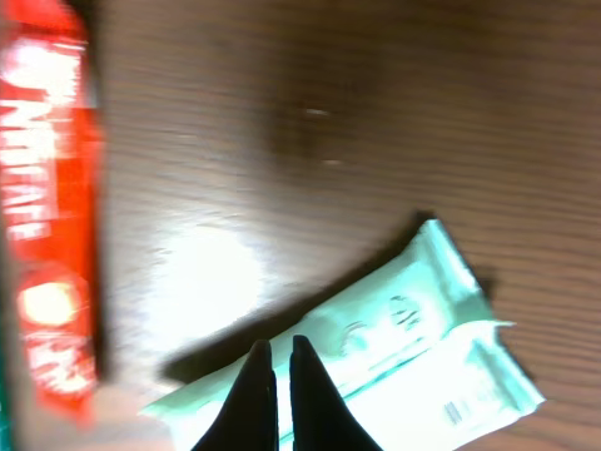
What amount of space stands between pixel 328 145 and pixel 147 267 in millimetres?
81

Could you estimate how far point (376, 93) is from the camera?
0.445 feet

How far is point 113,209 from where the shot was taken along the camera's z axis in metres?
0.14

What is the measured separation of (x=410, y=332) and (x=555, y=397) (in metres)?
0.08

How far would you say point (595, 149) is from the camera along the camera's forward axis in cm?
14.3

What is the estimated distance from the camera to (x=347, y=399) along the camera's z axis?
150 millimetres

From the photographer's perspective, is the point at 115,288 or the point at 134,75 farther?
the point at 115,288

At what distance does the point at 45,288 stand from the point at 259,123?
97 mm

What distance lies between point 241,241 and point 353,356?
5.8 centimetres

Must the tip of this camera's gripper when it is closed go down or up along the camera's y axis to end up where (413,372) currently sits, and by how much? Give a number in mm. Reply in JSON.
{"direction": "down", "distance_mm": 18}

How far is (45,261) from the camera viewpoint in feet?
0.45

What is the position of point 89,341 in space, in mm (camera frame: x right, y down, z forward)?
(-81, 44, 150)

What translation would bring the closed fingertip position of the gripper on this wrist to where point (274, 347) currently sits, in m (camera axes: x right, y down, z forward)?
(-0.003, 0.011, 0.057)

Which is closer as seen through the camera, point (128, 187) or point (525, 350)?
point (128, 187)

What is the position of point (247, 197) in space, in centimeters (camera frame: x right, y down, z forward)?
(-1.9, -1.0, 14.4)

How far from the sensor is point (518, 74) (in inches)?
5.33

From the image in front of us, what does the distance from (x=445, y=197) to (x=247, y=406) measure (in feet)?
0.36

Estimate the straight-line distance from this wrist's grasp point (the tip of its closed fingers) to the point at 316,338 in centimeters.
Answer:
5.6

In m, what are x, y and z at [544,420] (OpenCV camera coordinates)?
(0.100, 0.080, 0.173)

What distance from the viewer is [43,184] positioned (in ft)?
0.43

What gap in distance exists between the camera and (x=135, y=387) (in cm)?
16.6

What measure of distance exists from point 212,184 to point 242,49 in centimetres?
4.6

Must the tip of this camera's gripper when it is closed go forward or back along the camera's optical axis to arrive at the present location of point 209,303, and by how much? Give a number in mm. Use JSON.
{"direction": "forward", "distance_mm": 61}

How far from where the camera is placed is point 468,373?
151mm
